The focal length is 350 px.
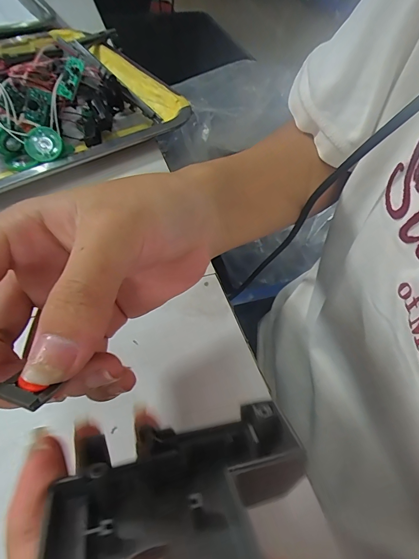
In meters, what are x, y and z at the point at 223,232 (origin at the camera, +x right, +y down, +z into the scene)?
(0.008, -0.025, 0.184)

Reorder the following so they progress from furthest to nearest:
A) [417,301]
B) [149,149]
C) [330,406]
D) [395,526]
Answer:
[149,149] > [330,406] > [395,526] > [417,301]

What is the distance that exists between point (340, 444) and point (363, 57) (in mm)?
278

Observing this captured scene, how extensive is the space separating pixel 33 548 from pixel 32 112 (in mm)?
310

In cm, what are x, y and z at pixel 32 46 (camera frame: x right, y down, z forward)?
(-21.7, -28.7, 43.0)

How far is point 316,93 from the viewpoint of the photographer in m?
0.237

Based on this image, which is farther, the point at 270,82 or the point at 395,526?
the point at 270,82

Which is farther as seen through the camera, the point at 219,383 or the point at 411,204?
the point at 219,383

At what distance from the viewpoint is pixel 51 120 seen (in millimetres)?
309

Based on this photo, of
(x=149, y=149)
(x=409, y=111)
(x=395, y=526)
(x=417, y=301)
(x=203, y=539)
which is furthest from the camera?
(x=149, y=149)

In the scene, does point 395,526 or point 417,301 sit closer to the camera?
point 417,301

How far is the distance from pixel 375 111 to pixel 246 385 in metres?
0.188

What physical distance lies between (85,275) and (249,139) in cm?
60.0

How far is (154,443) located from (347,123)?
0.228 metres

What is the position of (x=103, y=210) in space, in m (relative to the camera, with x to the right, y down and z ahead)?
(-0.037, -0.024, 0.123)

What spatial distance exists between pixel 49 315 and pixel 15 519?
5.9 centimetres

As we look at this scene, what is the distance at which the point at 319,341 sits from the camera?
302 millimetres

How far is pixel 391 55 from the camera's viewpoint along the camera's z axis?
19.5 cm

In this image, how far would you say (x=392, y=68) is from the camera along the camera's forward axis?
0.199 m

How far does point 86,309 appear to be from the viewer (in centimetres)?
10.8

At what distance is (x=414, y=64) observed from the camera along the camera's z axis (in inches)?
7.42

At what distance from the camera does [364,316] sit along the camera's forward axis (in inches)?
9.33

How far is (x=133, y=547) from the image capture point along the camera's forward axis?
10.7 centimetres
